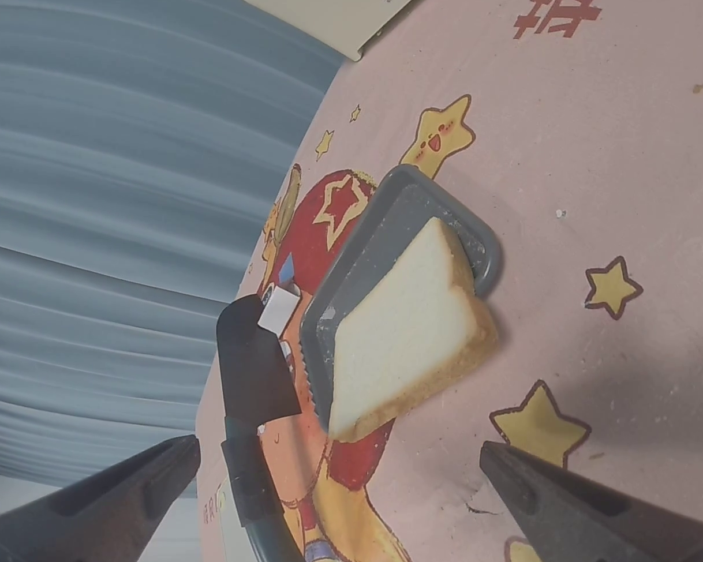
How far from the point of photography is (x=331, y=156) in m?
0.314

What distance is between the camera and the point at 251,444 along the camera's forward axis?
190 millimetres

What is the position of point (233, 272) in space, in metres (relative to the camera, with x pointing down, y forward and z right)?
(-0.035, 1.103, -0.452)

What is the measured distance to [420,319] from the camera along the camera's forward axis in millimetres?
116

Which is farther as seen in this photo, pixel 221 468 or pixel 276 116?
pixel 276 116

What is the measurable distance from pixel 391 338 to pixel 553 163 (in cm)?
10.3

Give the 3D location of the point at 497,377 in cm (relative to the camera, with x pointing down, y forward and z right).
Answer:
(3.8, 11.0, 5.9)

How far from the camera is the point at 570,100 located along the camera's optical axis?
4.06 inches

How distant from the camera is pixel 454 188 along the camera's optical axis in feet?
0.506

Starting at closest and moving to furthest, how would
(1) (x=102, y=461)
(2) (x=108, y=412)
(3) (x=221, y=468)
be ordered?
(3) (x=221, y=468), (2) (x=108, y=412), (1) (x=102, y=461)

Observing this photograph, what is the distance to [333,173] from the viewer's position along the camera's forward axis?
297 mm

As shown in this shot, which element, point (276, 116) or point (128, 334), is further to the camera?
point (128, 334)

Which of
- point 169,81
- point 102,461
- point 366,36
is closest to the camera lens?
point 366,36

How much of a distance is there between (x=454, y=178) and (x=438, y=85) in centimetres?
8.4

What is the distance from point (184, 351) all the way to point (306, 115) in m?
1.131

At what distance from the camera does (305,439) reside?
22.1cm

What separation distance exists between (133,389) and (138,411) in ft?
0.805

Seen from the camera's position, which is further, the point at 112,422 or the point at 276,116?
the point at 112,422

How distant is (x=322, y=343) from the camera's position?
21.9 cm

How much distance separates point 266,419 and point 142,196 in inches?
37.46

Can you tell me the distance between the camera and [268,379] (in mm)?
251

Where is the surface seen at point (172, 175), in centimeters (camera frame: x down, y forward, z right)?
(-33.0, 80.7, -54.2)

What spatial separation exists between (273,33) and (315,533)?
1.015 m
